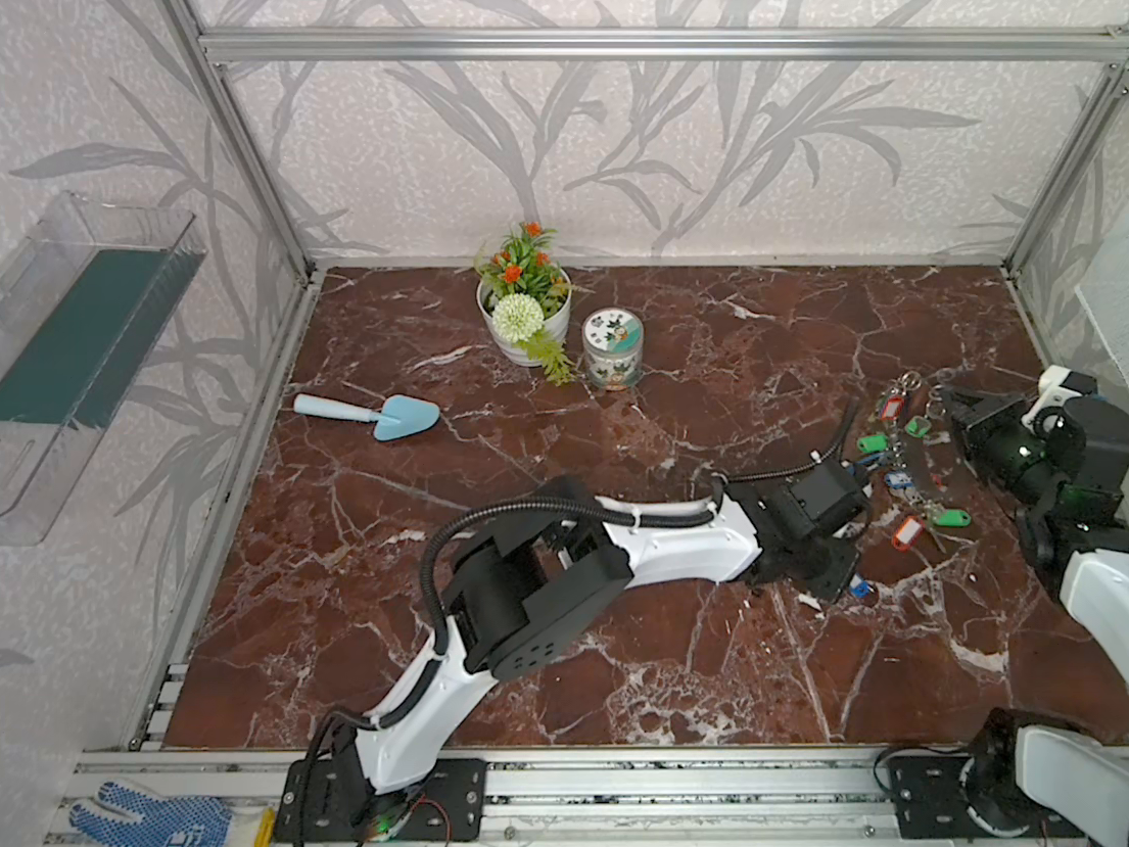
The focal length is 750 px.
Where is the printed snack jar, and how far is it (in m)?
(612, 337), 1.034 m
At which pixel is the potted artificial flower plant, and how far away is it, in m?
(525, 289), 1.006 m
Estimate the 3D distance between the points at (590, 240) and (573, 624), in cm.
80.5
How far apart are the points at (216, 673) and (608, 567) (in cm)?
59.3
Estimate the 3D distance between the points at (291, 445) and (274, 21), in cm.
55.6
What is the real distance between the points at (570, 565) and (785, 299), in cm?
76.8
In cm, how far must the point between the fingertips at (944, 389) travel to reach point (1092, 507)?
22.4
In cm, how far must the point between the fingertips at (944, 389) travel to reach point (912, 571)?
23.2
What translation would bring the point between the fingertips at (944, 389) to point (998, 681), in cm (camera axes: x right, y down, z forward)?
4.7, 32.0, -3.0
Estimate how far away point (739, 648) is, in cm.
85.2
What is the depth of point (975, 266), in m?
1.261
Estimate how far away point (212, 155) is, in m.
1.044
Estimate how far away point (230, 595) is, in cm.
89.3
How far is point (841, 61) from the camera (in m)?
1.022
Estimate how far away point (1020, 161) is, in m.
1.148
